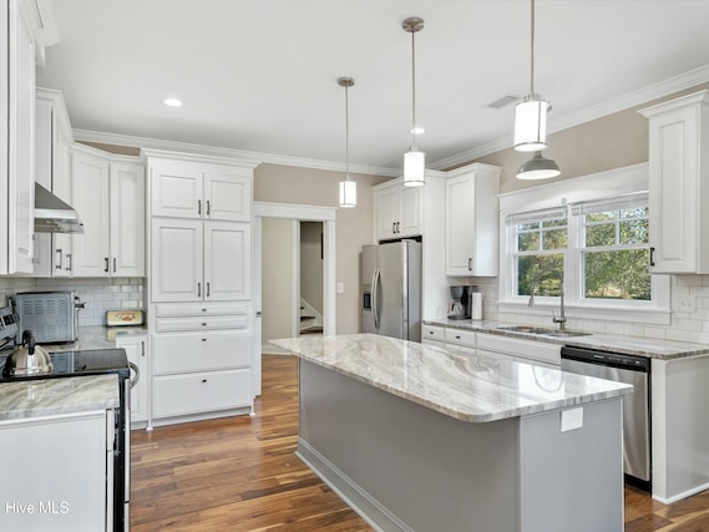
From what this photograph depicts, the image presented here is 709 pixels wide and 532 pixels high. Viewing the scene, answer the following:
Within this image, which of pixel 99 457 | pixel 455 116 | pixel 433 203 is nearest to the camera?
pixel 99 457

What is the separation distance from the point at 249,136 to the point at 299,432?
8.99 ft

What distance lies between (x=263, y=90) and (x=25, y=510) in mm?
2851

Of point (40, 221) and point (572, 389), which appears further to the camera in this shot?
point (40, 221)

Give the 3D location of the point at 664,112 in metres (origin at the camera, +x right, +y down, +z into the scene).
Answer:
(1.98, -0.98, 3.07)

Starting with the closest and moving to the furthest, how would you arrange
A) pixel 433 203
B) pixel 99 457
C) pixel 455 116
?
pixel 99 457 < pixel 455 116 < pixel 433 203

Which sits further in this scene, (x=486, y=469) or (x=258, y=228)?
(x=258, y=228)

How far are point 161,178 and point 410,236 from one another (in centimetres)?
251

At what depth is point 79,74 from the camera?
125 inches

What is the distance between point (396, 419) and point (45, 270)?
95.6 inches

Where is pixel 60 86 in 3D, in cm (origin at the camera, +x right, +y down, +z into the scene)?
(-205, -125, 336)

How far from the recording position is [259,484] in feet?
10.0

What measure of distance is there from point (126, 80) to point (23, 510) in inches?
108

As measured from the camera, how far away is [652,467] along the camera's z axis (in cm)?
288

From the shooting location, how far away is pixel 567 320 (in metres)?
4.06

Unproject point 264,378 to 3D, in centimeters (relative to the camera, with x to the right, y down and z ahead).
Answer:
(-114, 143, 612)

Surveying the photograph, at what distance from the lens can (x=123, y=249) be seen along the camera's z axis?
431 centimetres

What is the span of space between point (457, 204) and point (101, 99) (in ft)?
10.7

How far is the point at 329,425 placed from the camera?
310 cm

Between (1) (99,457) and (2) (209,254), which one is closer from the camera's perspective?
(1) (99,457)

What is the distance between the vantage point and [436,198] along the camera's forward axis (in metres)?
5.00

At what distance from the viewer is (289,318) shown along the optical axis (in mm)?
7792

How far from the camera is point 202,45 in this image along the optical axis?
282cm
